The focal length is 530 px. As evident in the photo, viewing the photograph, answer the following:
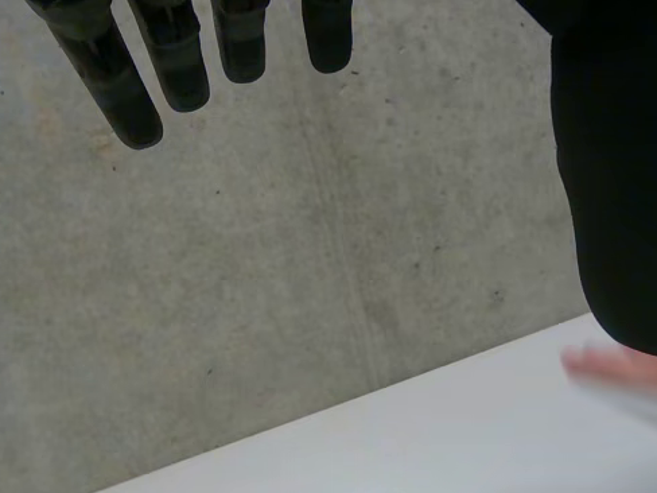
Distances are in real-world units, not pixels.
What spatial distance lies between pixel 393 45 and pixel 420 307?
0.361 m

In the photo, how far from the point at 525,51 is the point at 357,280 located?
0.412m

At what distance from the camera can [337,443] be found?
2.007 feet

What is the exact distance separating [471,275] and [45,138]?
57.8 cm

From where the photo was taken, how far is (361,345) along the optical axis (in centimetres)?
72.7

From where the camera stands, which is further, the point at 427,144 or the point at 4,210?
the point at 427,144

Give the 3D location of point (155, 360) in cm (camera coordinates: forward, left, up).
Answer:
(66.3, 21.6, -14.3)

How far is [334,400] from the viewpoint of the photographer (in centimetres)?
72.1

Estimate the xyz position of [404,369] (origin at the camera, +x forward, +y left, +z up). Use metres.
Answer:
(0.744, -0.109, -0.176)

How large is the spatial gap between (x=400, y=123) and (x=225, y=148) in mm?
237

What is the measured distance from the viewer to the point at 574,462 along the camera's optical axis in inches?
18.37

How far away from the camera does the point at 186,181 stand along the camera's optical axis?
660 mm

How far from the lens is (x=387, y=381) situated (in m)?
0.738

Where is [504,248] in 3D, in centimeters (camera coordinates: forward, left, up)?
(77.1, -25.9, -0.3)

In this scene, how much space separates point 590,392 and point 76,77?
69.1cm

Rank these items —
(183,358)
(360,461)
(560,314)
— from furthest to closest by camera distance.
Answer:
(560,314)
(183,358)
(360,461)

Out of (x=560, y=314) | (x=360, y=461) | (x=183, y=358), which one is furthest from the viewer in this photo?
(x=560, y=314)

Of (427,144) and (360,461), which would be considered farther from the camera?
(427,144)

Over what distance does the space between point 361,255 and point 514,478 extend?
13.60 inches

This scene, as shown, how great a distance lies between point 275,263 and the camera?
692mm

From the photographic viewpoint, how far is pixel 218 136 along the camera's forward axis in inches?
26.22

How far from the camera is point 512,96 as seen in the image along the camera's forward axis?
0.760 metres
